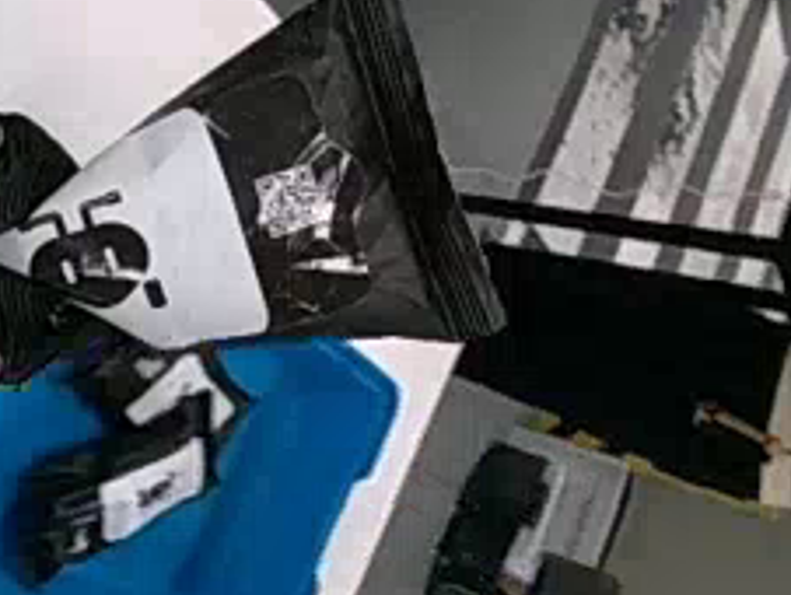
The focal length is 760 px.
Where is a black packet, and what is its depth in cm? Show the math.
Pixel: (110, 484)
Endpoints: (20, 534), (213, 434)
Apparent span = √((213 − 20)² + (534 − 434)²) = 217 px
True span ≈ 12.6 cm
Depth = focal length × true span ÷ apparent span = 760 × 12.6 ÷ 217 = 44.1 cm
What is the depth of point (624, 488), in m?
2.357
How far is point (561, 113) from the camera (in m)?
2.507
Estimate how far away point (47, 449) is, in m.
0.454
